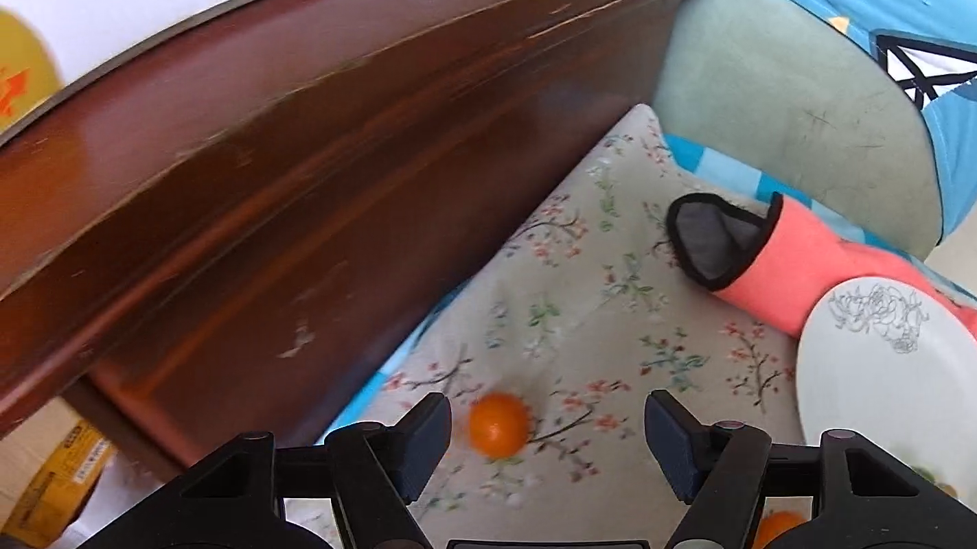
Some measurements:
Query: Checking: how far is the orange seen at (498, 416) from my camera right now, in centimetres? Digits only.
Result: 21.7
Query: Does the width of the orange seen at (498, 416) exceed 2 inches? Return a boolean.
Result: False
